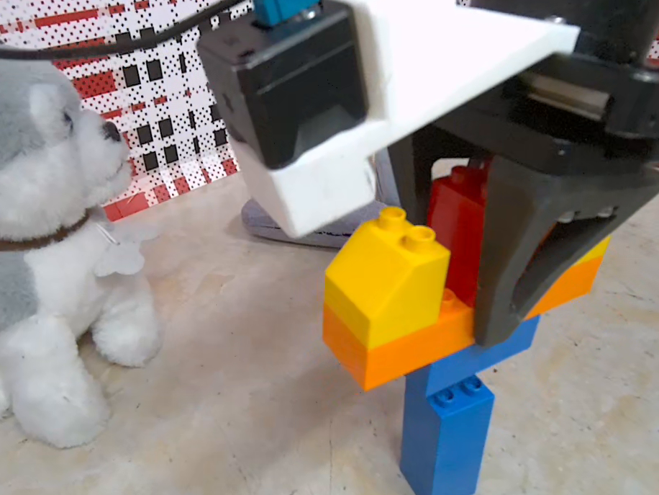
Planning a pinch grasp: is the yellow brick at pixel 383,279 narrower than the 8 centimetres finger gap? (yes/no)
Yes.
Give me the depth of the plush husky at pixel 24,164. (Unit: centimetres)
That's 26.7 centimetres.
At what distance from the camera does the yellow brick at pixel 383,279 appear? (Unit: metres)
0.165 metres, roughly.
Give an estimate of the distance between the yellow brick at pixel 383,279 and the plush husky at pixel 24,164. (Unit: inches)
About 8.5 inches, straight-line.
